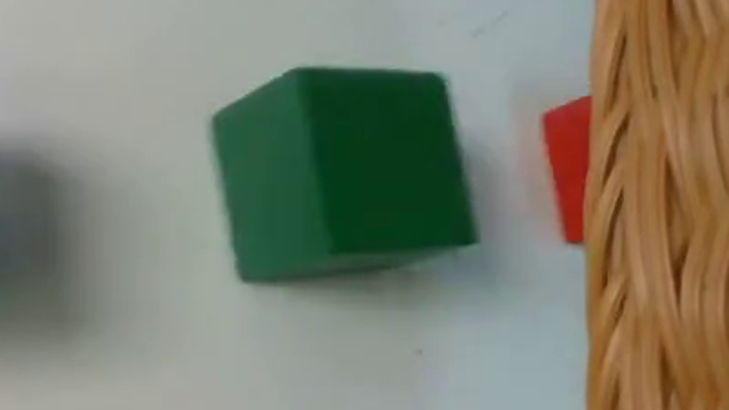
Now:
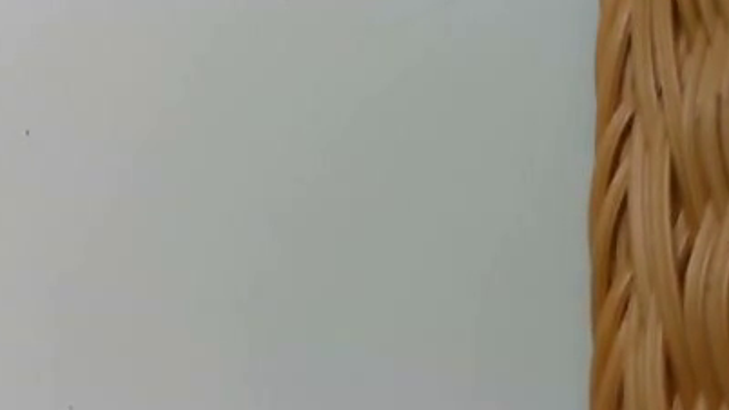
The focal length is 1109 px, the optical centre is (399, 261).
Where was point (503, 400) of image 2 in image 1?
out of view
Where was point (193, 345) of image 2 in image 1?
out of view
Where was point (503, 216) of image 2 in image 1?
out of view
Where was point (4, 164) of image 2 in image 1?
out of view
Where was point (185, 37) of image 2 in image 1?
out of view
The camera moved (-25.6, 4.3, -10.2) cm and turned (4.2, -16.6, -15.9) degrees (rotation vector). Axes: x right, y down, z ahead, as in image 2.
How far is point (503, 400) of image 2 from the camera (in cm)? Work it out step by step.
In image 1: out of view, so can't triangulate
Depth ≈ 31.0 cm
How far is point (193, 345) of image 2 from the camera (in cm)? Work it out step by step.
In image 1: out of view, so can't triangulate
Depth ≈ 28.0 cm
